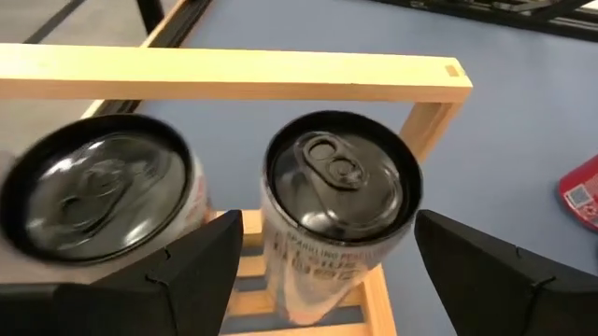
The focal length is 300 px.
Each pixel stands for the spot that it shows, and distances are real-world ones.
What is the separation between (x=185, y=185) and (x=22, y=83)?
0.219 ft

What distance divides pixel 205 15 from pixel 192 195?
43.2cm

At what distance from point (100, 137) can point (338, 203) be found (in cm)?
8.6

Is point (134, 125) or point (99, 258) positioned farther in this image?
point (134, 125)

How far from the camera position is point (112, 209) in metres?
0.092

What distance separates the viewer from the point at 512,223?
0.297m

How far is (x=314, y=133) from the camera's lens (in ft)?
0.369

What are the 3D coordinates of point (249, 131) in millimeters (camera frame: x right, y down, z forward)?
(-62, -46, 355)

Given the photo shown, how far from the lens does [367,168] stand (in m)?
0.109

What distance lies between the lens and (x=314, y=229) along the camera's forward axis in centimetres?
9.6

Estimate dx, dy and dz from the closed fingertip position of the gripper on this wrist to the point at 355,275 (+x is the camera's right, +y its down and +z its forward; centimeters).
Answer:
(1.0, 2.1, 0.4)

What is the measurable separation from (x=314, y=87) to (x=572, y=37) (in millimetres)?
591

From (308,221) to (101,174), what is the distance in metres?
0.069

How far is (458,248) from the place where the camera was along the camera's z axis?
8.1 cm

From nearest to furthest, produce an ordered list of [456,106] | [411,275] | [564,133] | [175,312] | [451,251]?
[175,312] → [451,251] → [456,106] → [411,275] → [564,133]

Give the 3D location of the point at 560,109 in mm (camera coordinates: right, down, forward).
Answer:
(335, -79, 388)

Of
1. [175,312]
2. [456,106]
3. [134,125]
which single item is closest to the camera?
[175,312]

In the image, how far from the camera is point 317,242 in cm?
9.3

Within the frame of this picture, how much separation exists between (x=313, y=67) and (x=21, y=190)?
0.106 metres

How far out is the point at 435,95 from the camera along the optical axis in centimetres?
12.5

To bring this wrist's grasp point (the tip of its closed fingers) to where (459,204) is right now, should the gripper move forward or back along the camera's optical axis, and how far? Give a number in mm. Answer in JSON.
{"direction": "forward", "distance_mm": 196}

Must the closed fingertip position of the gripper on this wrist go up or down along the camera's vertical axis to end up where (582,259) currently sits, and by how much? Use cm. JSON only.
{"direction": "down", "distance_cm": 6.4}

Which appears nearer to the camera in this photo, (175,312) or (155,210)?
(175,312)

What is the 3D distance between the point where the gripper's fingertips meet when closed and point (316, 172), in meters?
0.020

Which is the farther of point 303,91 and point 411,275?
point 411,275

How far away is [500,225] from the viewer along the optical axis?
0.972 feet

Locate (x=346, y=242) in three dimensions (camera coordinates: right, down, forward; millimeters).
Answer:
(14, 22, 93)
